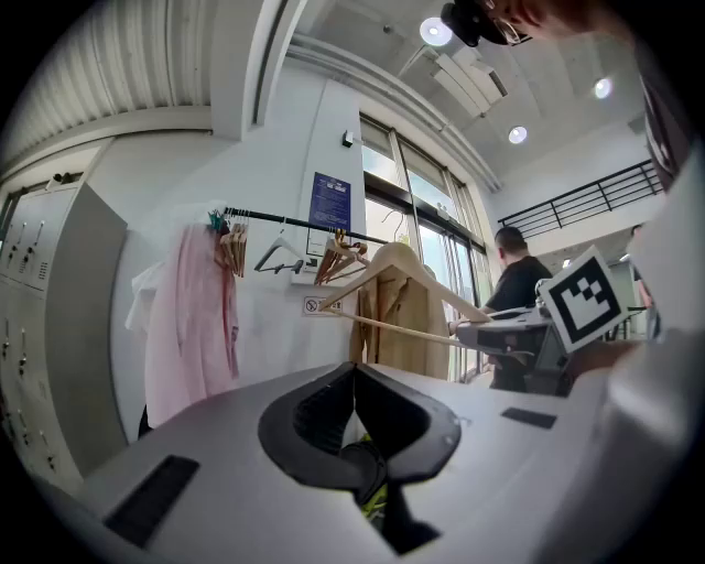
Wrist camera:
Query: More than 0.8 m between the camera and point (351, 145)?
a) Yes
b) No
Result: a) Yes
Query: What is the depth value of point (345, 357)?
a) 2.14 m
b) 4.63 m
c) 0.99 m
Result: c) 0.99 m
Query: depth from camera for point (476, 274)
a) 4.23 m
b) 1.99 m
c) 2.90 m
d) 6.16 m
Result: c) 2.90 m
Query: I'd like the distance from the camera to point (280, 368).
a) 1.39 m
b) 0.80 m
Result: b) 0.80 m
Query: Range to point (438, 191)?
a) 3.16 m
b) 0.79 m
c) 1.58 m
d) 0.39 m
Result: a) 3.16 m
